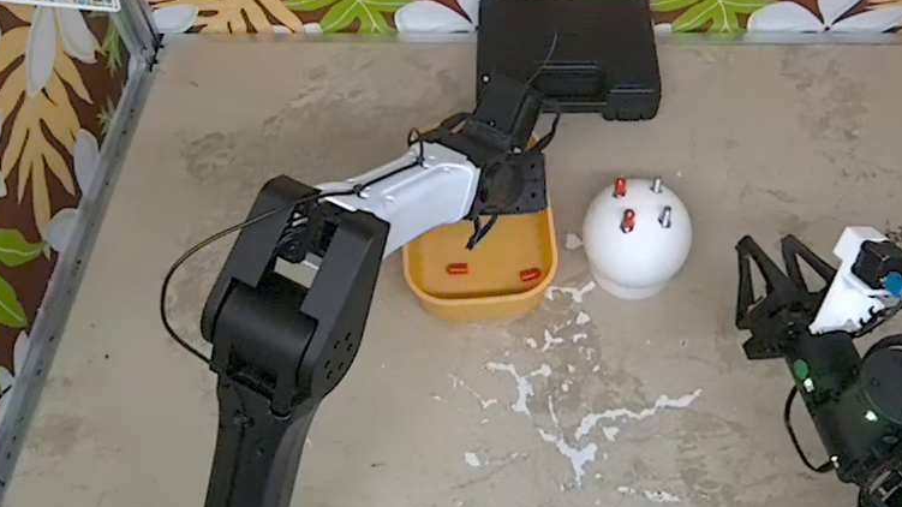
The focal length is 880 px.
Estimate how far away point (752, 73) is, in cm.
120.0
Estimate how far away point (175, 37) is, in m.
1.257
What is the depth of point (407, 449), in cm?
88.2
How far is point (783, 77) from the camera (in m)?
1.192
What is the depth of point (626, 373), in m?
0.928
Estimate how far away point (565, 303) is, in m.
0.977
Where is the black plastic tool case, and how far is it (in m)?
(536, 49), 1.158 m
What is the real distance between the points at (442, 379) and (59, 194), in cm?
52.5
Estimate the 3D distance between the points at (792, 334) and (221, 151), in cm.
72.6
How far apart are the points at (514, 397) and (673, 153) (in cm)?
37.7
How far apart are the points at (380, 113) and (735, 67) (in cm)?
48.4
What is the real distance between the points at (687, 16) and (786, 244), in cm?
50.7
